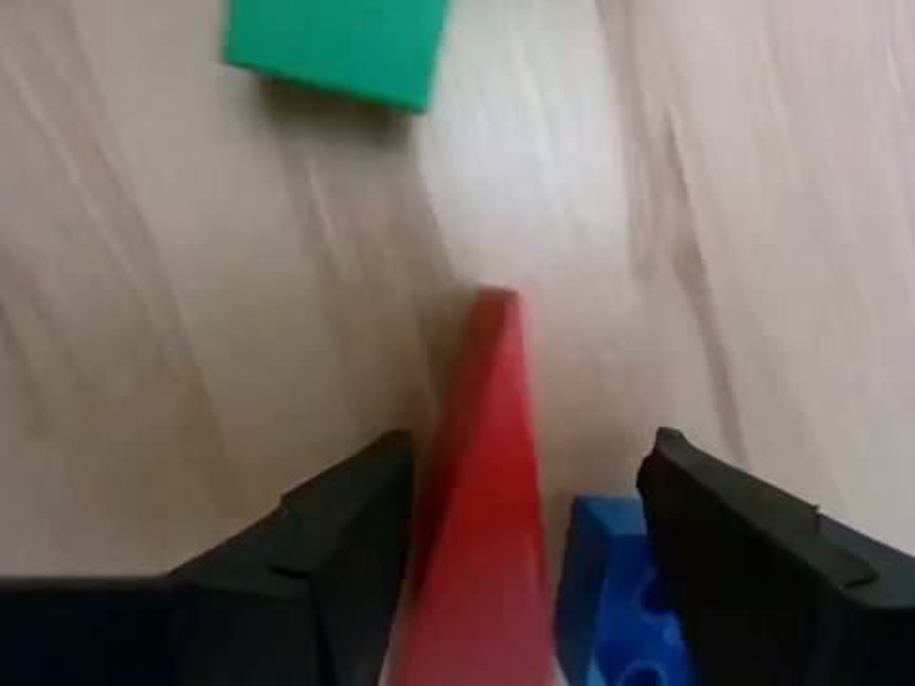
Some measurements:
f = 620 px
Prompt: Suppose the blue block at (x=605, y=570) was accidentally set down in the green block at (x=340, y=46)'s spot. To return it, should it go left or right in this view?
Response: right

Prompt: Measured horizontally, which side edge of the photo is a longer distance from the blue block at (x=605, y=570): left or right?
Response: left

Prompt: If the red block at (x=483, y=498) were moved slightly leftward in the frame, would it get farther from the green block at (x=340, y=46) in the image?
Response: no

